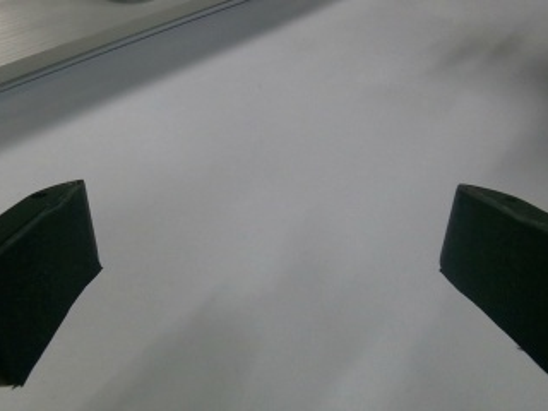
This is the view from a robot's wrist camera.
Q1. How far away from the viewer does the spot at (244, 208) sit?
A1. 6.9 inches

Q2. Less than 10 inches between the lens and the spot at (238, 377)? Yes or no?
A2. Yes

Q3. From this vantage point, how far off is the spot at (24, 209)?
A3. 2.9 inches

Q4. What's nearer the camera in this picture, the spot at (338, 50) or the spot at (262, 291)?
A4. The spot at (262, 291)

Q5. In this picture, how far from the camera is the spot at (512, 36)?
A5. 12.9 inches

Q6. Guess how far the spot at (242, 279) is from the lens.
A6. 6.1 inches

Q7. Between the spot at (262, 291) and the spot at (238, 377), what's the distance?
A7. 1.4 inches

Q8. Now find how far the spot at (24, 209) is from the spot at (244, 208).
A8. 4.3 inches

